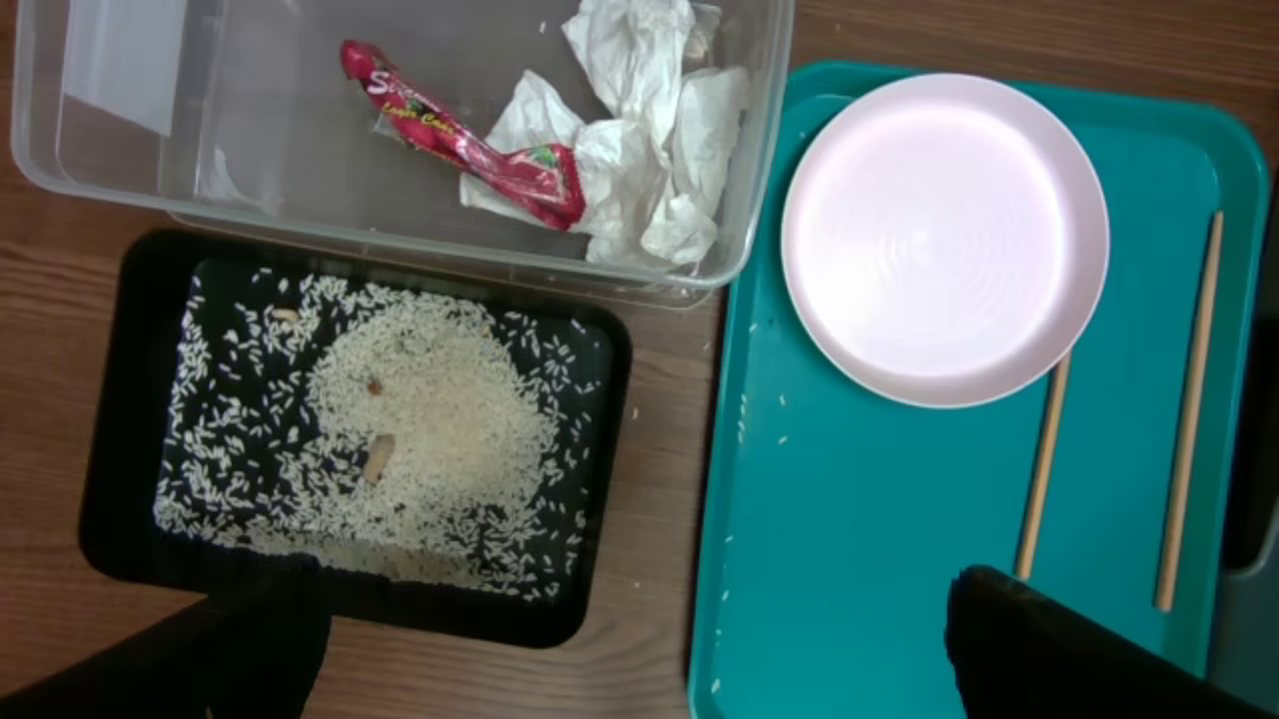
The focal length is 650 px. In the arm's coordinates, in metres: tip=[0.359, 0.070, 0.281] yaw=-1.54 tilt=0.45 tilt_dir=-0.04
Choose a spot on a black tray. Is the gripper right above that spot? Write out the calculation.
Black tray: pixel (134, 552)
Where the gripper would land: (622, 416)
Error right in the picture: about -0.281 m
Error up in the picture: about -0.081 m
Picture right, in the arm's axes = (cos(yaw), sin(yaw)) = (cos(-1.54), sin(-1.54)) = (0.031, -1.000)
Picture up, in the arm's axes = (-sin(yaw), cos(yaw)) = (1.000, 0.031)
Move = error right * picture right + error up * picture up = -0.281 * (0.031, -1.000) + (-0.081) * (1.000, 0.031) = (-0.090, 0.278) m
New position = tip + move = (0.359, 0.070) + (-0.090, 0.278) = (0.269, 0.348) m
Distance to move = sqrt((-0.090)^2 + 0.278^2) = 0.292 m
Lined up (within 0.02 m)? 0.292 >= 0.02, so no
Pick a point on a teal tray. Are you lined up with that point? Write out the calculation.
Teal tray: pixel (860, 510)
Where the gripper would land: (622, 416)
Error right in the picture: about 0.141 m
Error up in the picture: about -0.054 m
Picture right, in the arm's axes = (cos(yaw), sin(yaw)) = (cos(-1.54), sin(-1.54)) = (0.031, -1.000)
Picture up, in the arm's axes = (-sin(yaw), cos(yaw)) = (1.000, 0.031)
Move = error right * picture right + error up * picture up = 0.141 * (0.031, -1.000) + (-0.054) * (1.000, 0.031) = (-0.050, -0.143) m
New position = tip + move = (0.359, 0.070) + (-0.050, -0.143) = (0.309, -0.073) m
Distance to move = sqrt((-0.050)^2 + (-0.143)^2) = 0.151 m
Lined up (within 0.02 m)? 0.151 >= 0.02, so no
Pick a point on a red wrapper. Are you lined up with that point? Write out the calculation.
Red wrapper: pixel (530, 172)
Where the gripper would land: (622, 416)
Error right in the picture: about -0.050 m
Error up in the picture: about 0.132 m
Picture right, in the arm's axes = (cos(yaw), sin(yaw)) = (cos(-1.54), sin(-1.54)) = (0.031, -1.000)
Picture up, in the arm's axes = (-sin(yaw), cos(yaw)) = (1.000, 0.031)
Move = error right * picture right + error up * picture up = -0.050 * (0.031, -1.000) + 0.132 * (1.000, 0.031) = (0.130, 0.054) m
New position = tip + move = (0.359, 0.070) + (0.130, 0.054) = (0.489, 0.124) m
Distance to move = sqrt(0.130^2 + 0.054^2) = 0.141 m
Lined up (within 0.02 m)? 0.141 >= 0.02, so no
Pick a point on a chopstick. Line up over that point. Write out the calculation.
Chopstick: pixel (1192, 398)
Where the gripper would land: (622, 416)
Error right in the picture: about 0.341 m
Error up in the picture: about 0.014 m
Picture right, in the arm's axes = (cos(yaw), sin(yaw)) = (cos(-1.54), sin(-1.54)) = (0.031, -1.000)
Picture up, in the arm's axes = (-sin(yaw), cos(yaw)) = (1.000, 0.031)
Move = error right * picture right + error up * picture up = 0.341 * (0.031, -1.000) + 0.014 * (1.000, 0.031) = (0.025, -0.341) m
New position = tip + move = (0.359, 0.070) + (0.025, -0.341) = (0.384, -0.271) m
Distance to move = sqrt(0.025^2 + (-0.341)^2) = 0.342 m
Lined up before the move (within 0.02 m)? 0.342 >= 0.02, so no
